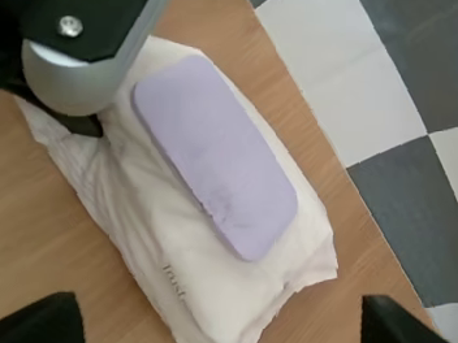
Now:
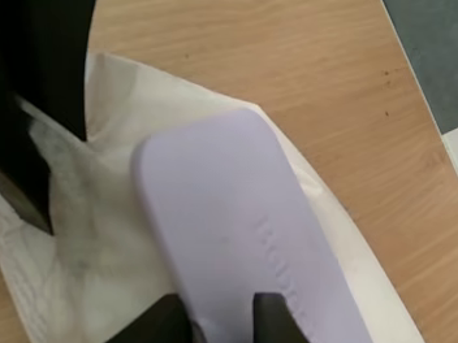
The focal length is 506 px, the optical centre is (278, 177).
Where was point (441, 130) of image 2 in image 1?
[253, 5]
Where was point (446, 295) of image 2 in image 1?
[270, 115]
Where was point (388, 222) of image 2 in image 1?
[225, 70]
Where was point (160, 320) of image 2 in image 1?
on the gripper
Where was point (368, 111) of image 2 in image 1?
out of view
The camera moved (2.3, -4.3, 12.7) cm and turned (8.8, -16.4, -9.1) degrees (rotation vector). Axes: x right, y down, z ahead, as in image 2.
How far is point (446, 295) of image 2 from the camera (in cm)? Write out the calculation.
Same point in image 1: (270, 115)
Lens distortion: small
Corrected for the turn = (270, 115) rotated by (-8.8, 16.4, 9.1) degrees = (422, 204)
Parallax in y = 204 - 295 = -91 px
Pixels from centre = 204 - 177 = 27 px
Depth = (focal length × move down - pixels from centre × move ahead) / parallax = (506 × (-4.3) - 27 × 12.7) / (-91) = (-2175.8 - 342.9) / (-91) = -2518.7 / (-91) = 27.7 cm
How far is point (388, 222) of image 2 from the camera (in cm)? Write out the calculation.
Same point in image 1: (225, 70)
Lens distortion: small
Corrected for the turn = (225, 70) rotated by (-8.8, 16.4, 9.1) degrees = (382, 153)
Parallax in y = 153 - 222 = -69 px
Pixels from centre = 153 - 177 = -24 px
Depth = (focal length × move down - pixels from centre × move ahead) / parallax = (506 × (-4.3) - (-24) × 12.7) / (-69) = (-2175.8 - (-304.8)) / (-69) = -1871 / (-69) = 27.1 cm
